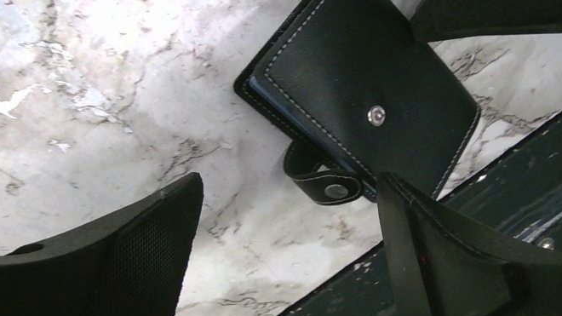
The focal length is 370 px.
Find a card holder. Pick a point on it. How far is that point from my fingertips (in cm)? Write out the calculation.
Where the fingertips would meet: pixel (289, 180), depth: about 14.9 cm
Card holder: pixel (355, 89), depth: about 15.8 cm
Ahead = object depth - fingertip depth = 15.8 - 14.9 = 0.9 cm
Right of the fingertips: about 2.8 cm
Down from the fingertips: about -3.8 cm
Total distance = sqrt(ahead^2 + right^2 + down^2) = sqrt(0.9^2 + 2.8^2 + (-3.8)^2) = 4.8 cm
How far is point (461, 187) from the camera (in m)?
0.223
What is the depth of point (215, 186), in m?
0.188
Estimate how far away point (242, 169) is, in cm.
18.8
